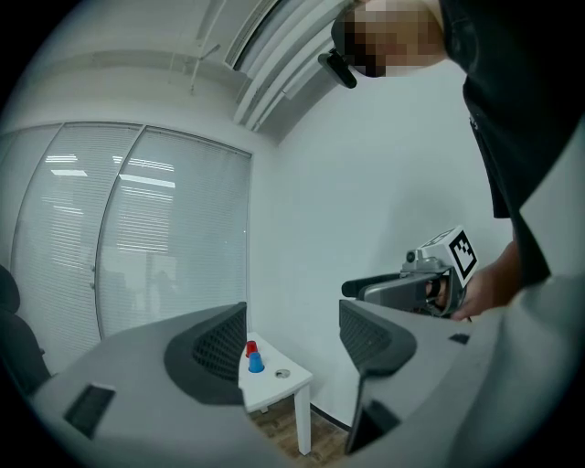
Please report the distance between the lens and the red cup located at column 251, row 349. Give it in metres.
I'd say 0.551 meters.
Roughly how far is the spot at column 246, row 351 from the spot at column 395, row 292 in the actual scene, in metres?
I get 0.784 meters.
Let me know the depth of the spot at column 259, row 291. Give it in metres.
Somewhere near 1.006 meters.
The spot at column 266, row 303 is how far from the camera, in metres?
I'd say 1.012 meters.
